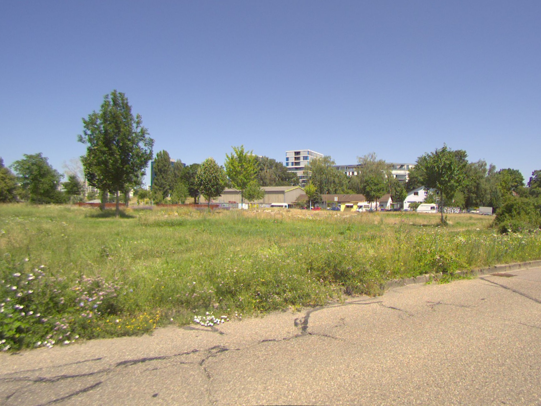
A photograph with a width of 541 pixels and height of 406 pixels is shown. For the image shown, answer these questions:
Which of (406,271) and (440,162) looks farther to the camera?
(440,162)

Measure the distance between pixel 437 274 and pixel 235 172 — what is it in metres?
27.5

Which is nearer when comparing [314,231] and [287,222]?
[314,231]

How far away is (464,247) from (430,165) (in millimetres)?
16004

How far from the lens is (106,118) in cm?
2584

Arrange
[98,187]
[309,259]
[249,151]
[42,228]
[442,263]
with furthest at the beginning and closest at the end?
1. [98,187]
2. [249,151]
3. [42,228]
4. [442,263]
5. [309,259]

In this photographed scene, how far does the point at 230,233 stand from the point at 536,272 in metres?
9.74

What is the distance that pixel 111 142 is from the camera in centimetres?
2513

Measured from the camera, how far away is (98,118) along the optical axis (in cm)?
2607

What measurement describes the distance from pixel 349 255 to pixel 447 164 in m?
18.5

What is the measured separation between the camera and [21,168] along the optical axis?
4541 centimetres

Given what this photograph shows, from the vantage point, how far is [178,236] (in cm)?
1100

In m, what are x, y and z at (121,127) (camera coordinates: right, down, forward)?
(-10.60, -5.18, 24.56)

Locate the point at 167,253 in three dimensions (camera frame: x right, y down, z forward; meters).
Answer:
(-2.28, 1.09, 7.53)

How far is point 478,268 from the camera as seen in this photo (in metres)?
7.94

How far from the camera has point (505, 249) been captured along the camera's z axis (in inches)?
348

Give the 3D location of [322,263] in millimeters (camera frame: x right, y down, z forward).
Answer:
(963, 1083, 6153)

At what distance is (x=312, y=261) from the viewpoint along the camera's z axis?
231 inches

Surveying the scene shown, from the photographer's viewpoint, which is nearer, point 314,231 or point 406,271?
point 406,271

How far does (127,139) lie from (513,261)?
25.1m

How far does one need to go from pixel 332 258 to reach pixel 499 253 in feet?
19.1

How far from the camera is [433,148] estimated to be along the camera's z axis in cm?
2185

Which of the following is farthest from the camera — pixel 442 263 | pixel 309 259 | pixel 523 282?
pixel 442 263
